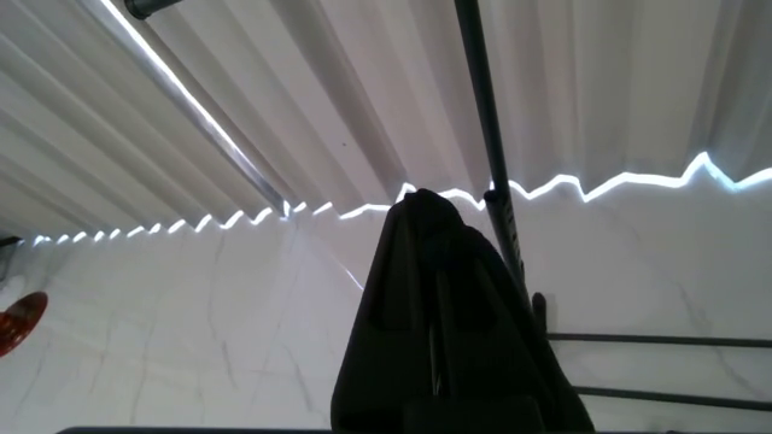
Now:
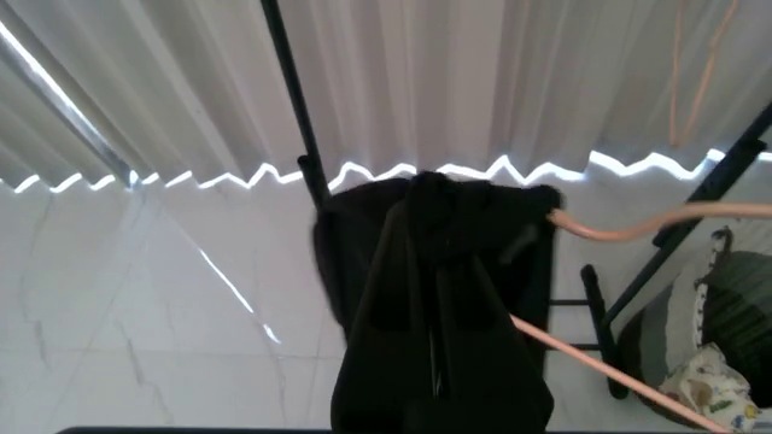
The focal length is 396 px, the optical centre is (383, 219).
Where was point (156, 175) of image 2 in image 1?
[304, 204]
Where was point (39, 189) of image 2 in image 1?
[212, 227]
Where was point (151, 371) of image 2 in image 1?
[318, 400]
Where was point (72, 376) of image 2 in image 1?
[253, 398]
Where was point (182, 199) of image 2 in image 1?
[328, 227]
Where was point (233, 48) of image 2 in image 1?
[374, 72]
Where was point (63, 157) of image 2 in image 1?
[229, 197]
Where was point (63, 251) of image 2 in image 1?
[235, 279]
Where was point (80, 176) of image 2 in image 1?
[242, 213]
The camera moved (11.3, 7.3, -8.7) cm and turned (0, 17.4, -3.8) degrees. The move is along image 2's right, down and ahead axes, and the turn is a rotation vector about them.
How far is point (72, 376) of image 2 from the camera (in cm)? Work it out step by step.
Same point in image 1: (253, 398)
Lens distortion: small
With the camera's turn undone = (253, 398) rotated by (0, -17.4, 3.8) degrees = (85, 414)
Parallax in y = 414 − 376 = 38 px
Pixels from centre = 414 − 219 = 195 px
Depth = (focal length × move down − pixels from centre × move ahead) ÷ parallax = (396 × 7.3 − 195 × (-8.7)) ÷ 38 = (2890.8 − (-1696.5)) ÷ 38 = 4587.3 ÷ 38 = 120.7 cm
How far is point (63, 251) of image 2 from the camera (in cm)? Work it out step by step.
Same point in image 1: (235, 279)
Lens distortion: small
With the camera's turn undone = (235, 279) rotated by (0, -17.4, 3.8) degrees = (70, 274)
Parallax in y = 274 − 251 = 23 px
Pixels from centre = 274 − 219 = 55 px
Depth = (focal length × move down − pixels from centre × move ahead) ÷ parallax = (396 × 7.3 − 55 × (-8.7)) ÷ 23 = (2890.8 − (-478.5)) ÷ 23 = 3369.3 ÷ 23 = 146.5 cm
